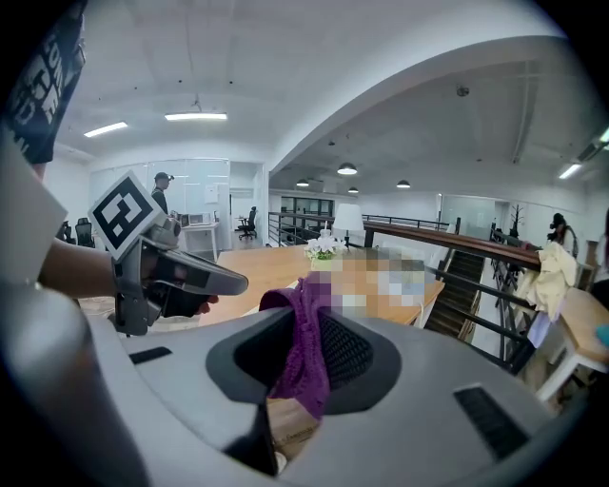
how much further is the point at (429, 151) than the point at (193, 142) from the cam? 0.47 m
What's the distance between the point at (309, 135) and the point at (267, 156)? 2.26 m
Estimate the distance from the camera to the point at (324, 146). 4.08 m
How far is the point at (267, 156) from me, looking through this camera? 3.59 m
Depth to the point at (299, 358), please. 0.09 m
